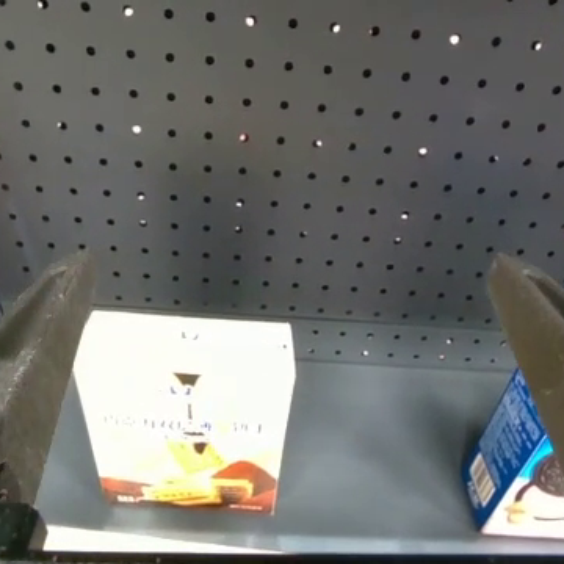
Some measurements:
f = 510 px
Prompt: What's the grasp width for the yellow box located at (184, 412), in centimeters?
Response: 11.8 centimeters

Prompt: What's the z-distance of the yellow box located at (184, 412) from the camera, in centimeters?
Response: 29.4 centimeters

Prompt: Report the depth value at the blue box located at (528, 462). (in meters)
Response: 0.324 meters

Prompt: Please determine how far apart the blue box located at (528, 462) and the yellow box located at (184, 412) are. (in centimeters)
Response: 22.1 centimeters

